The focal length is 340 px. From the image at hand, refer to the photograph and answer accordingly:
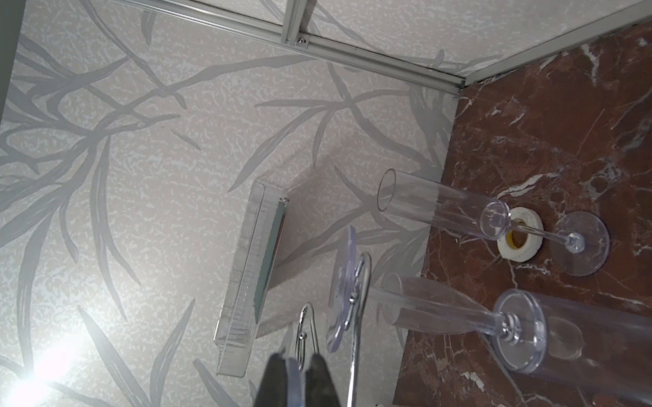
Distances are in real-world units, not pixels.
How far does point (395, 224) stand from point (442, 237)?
5.08 inches

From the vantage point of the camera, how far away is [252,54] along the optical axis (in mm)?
710

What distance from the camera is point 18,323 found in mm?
677

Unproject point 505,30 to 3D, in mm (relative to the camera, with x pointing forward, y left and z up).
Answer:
(555, -285, 263)

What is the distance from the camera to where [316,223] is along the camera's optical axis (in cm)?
78.3

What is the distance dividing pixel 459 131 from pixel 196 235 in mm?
602

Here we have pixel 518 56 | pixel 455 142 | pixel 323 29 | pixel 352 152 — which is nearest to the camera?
pixel 518 56

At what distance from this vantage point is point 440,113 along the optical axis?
2.649 ft

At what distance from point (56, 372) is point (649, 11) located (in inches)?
45.13

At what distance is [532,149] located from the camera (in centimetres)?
52.9

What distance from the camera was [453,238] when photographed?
67.6cm

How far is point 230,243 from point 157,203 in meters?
0.179

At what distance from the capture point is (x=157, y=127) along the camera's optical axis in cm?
68.9

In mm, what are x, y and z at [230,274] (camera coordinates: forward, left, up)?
(757, 220, -148)

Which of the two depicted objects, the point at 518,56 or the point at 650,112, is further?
the point at 518,56

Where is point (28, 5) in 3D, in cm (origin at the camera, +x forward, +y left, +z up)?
(61.0, 62.0, 38.7)

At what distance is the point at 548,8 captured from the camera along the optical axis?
0.482 meters

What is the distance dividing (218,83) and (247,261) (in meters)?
0.378

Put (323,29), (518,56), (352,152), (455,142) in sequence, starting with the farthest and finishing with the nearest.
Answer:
(352,152) > (455,142) > (323,29) > (518,56)

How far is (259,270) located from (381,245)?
11.34 inches

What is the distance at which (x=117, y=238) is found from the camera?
69.8 centimetres

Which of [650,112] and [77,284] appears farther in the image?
[77,284]

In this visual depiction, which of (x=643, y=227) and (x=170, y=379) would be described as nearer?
(x=643, y=227)
